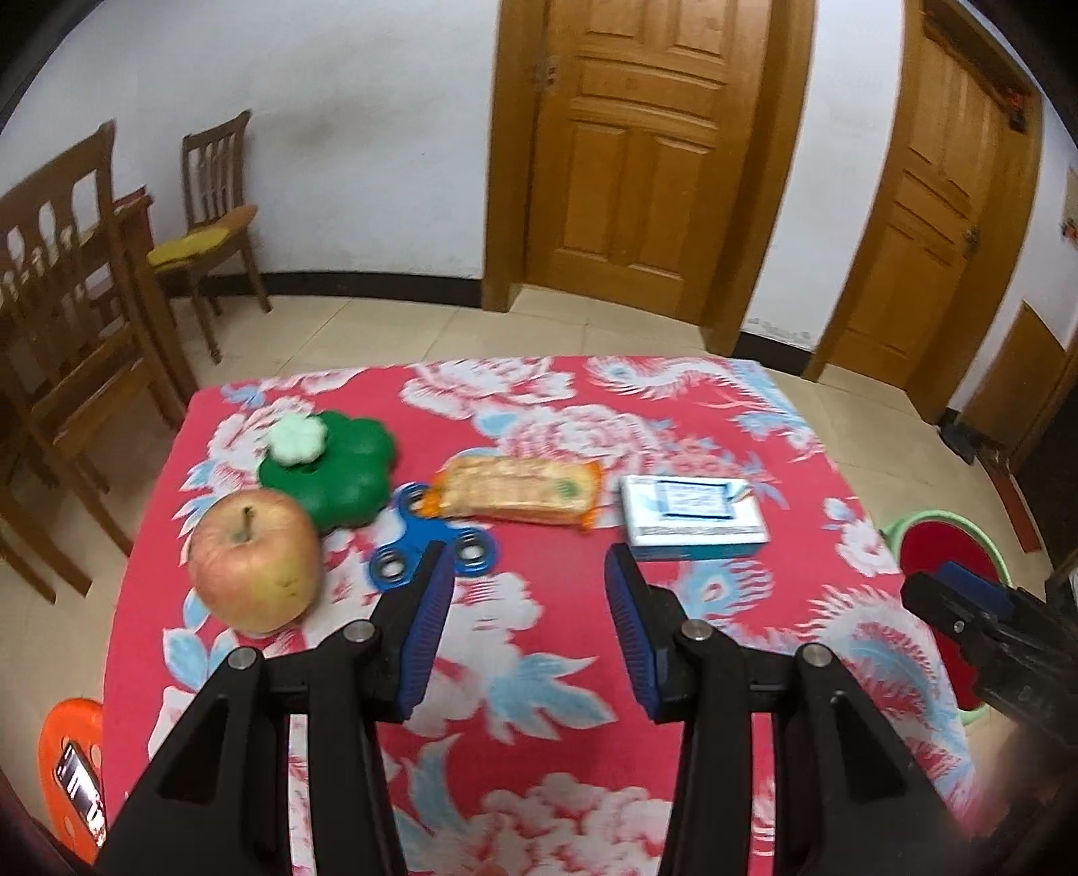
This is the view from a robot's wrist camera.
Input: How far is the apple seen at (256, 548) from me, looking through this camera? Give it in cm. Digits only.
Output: 14.7
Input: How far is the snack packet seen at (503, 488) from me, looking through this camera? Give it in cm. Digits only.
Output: 23.2
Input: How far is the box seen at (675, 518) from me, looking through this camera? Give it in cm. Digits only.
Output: 22.4
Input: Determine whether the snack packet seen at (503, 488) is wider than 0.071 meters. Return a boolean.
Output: false
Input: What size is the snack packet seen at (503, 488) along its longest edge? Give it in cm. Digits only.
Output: 9.7
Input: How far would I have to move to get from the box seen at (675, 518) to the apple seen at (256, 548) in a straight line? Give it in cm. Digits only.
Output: 21.5
